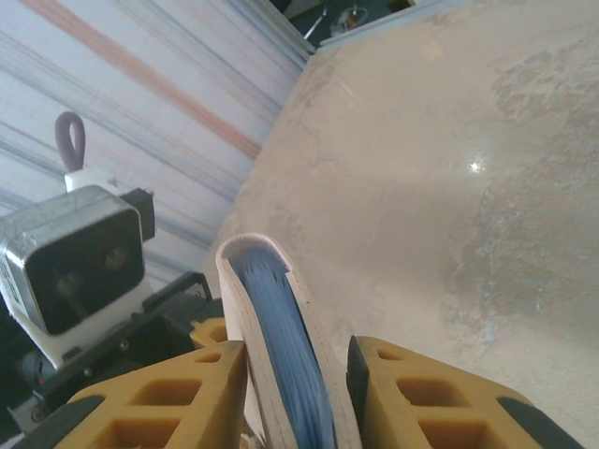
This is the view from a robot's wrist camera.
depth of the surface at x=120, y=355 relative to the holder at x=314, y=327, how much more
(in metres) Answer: 0.064 m
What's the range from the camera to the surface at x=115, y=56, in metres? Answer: 0.626 m
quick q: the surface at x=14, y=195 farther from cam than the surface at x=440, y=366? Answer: Yes
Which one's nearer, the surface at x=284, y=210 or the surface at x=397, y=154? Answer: The surface at x=397, y=154
